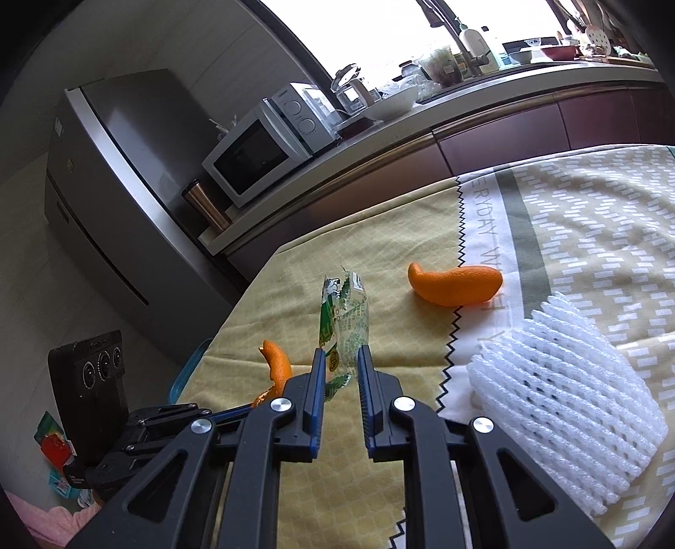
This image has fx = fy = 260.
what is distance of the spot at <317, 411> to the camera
7.7 cm.
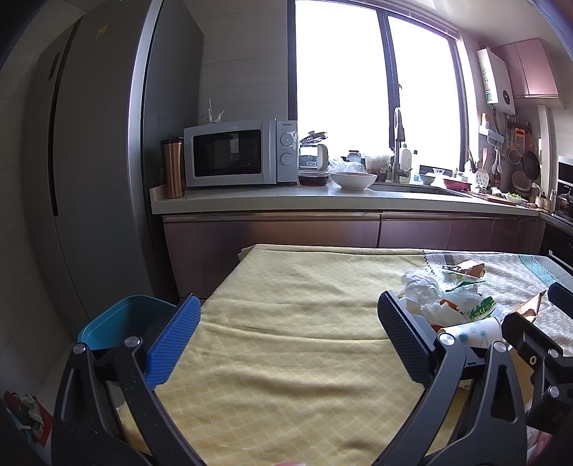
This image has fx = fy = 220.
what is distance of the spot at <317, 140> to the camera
104.9 cm.
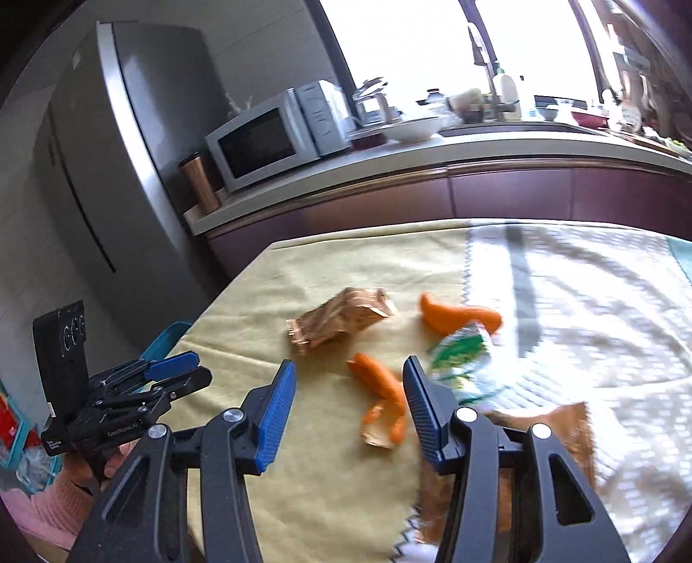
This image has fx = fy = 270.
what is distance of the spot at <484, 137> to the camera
47.0 cm.
